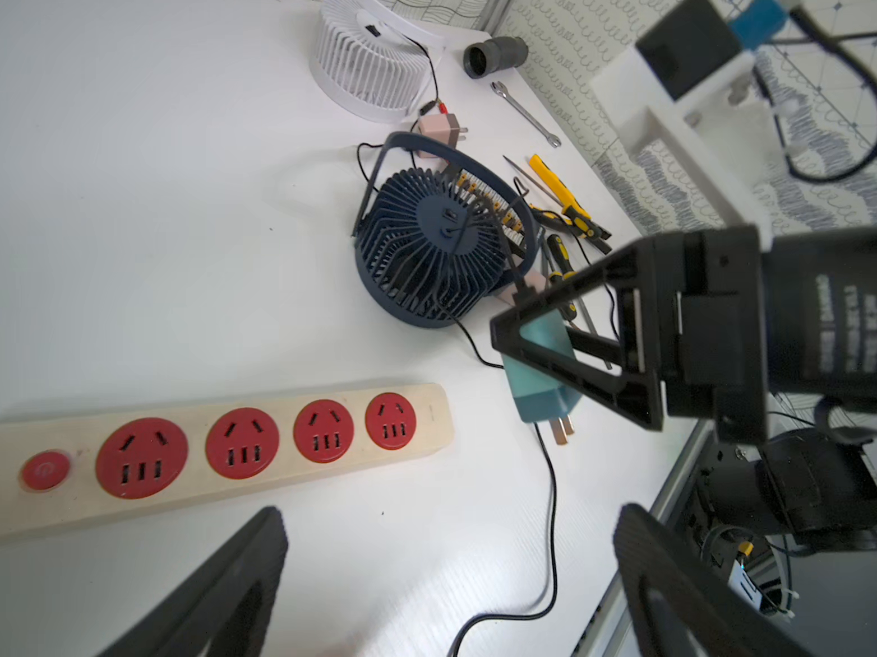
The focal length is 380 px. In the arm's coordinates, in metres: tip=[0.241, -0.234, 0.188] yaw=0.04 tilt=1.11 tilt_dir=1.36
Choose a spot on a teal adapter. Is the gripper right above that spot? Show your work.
Teal adapter: at (540, 391)
Going straight down, the gripper lands at: (322, 557)
Error right in the image ≈ 0.078 m
Error up in the image ≈ 0.067 m
Image right, in the arm's axes = (cos(yaw), sin(yaw)) = (cos(0.04), sin(0.04)) = (0.999, 0.040)
Image up, in the arm's axes = (-sin(yaw), cos(yaw)) = (-0.040, 0.999)
Move = error right · image right + error up · image up = 0.078 · (0.999, 0.040) + 0.067 · (-0.040, 0.999) = (0.075, 0.070) m
Goal = tip + move = (0.241, -0.234) + (0.075, 0.070) = (0.316, -0.164) m
Length of the move = √(0.075² + 0.070²) = 0.103 m
Lined up (within 0.02 m)? 0.103 ≥ 0.02, so no
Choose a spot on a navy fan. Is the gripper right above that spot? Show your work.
Navy fan: at (433, 247)
Going straight down, the gripper lands at: (322, 557)
Error right in the image ≈ 0.042 m
Error up in the image ≈ 0.202 m
Image right, in the arm's axes = (cos(yaw), sin(yaw)) = (cos(0.04), sin(0.04)) = (0.999, 0.040)
Image up, in the arm's axes = (-sin(yaw), cos(yaw)) = (-0.040, 0.999)
Move = error right · image right + error up · image up = 0.042 · (0.999, 0.040) + 0.202 · (-0.040, 0.999) = (0.034, 0.203) m
Goal = tip + move = (0.241, -0.234) + (0.034, 0.203) = (0.275, -0.031) m
Length of the move = √(0.034² + 0.203²) = 0.206 m
Lined up (within 0.02 m)? 0.206 ≥ 0.02, so no
